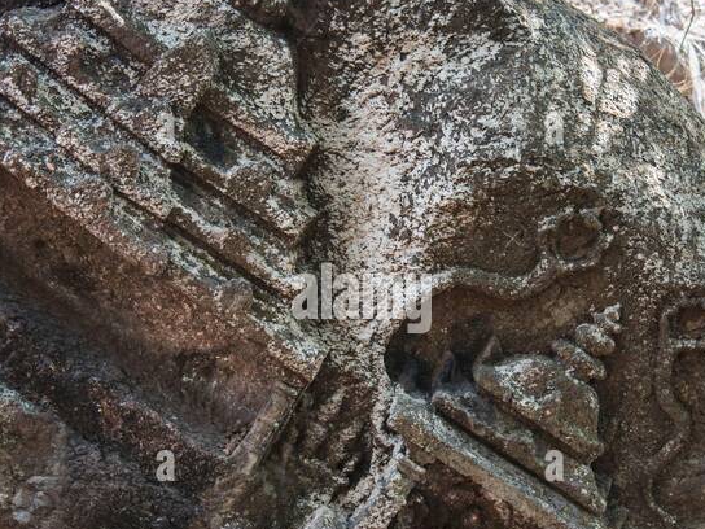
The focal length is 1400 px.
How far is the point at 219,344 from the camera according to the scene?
190 inches

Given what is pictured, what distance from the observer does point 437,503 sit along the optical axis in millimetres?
4836

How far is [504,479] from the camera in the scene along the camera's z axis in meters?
4.75

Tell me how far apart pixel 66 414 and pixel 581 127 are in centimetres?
205

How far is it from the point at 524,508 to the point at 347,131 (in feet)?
4.97

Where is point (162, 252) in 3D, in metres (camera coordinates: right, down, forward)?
(-0.64, -0.04, 4.74)

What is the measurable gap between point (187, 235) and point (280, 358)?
1.74ft

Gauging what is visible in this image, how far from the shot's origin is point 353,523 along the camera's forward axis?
4.71 meters

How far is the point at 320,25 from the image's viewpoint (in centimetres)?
524

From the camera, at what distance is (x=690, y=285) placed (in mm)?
4885

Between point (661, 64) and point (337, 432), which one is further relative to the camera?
point (661, 64)

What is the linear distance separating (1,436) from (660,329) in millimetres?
2297

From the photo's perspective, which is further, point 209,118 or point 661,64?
point 661,64

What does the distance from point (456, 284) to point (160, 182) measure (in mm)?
1080

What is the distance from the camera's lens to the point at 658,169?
4992mm

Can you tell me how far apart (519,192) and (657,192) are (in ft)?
1.65

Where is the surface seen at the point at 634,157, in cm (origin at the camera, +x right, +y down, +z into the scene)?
(99, -37, 497)

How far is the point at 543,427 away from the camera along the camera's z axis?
4824 millimetres

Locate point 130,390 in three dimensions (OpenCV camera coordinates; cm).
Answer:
(-77, 44, 486)

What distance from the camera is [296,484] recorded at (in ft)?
15.9

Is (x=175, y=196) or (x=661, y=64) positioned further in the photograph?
(x=661, y=64)
